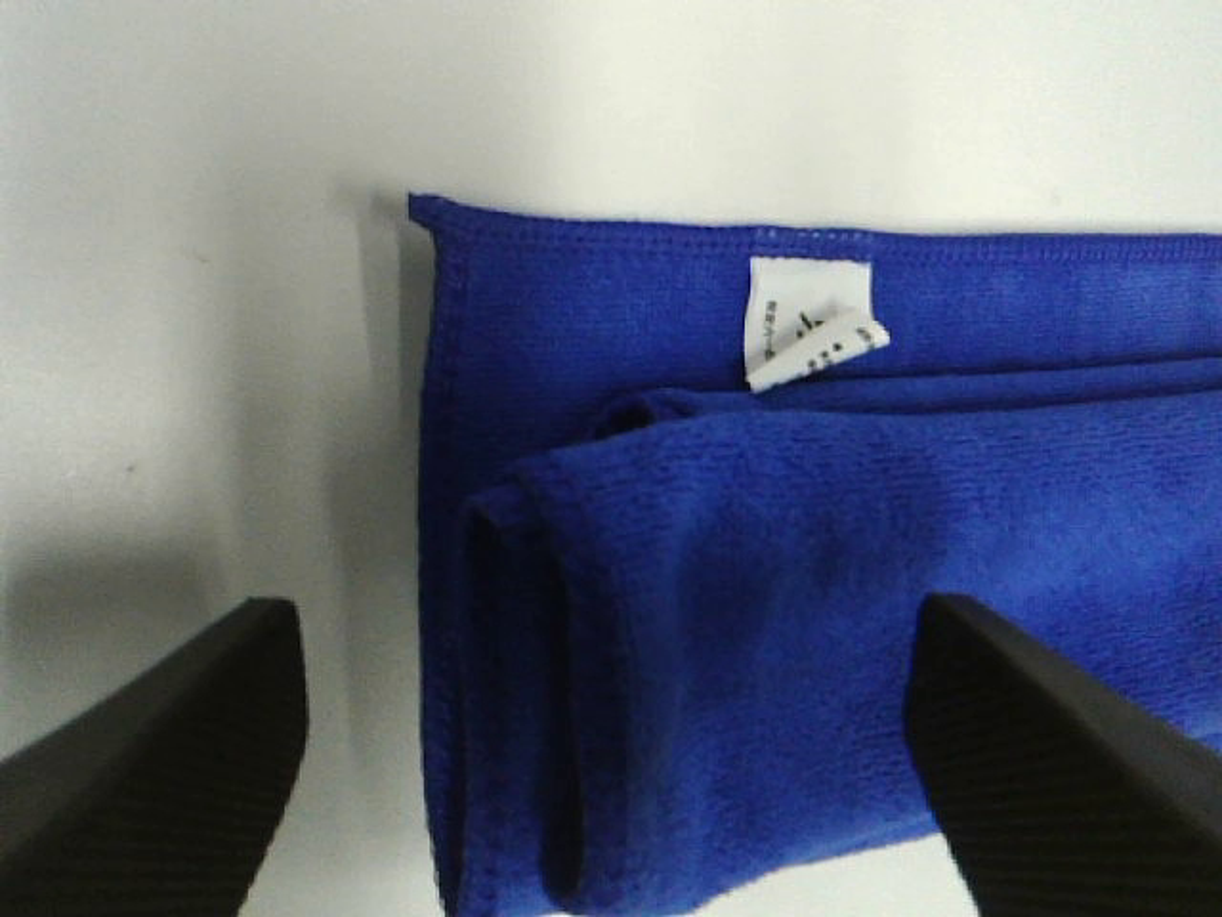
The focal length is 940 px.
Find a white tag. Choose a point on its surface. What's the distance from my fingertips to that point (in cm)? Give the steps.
Where the fingertips would meet: pixel (607, 664), depth ≈ 12.1 cm
White tag: pixel (800, 321), depth ≈ 17.3 cm
Ahead = object depth − fingertip depth = 17.3 − 12.1 = 5.2 cm
Right of the fingertips ≈ 3.5 cm
Down from the fingertips ≈ -4.9 cm
Total distance = √(ahead² + right² + down²) = √(5.2² + 3.5² + (-4.9)²) = 8.0 cm
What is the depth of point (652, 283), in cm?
16.1
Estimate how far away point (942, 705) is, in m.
0.111
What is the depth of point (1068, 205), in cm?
19.4
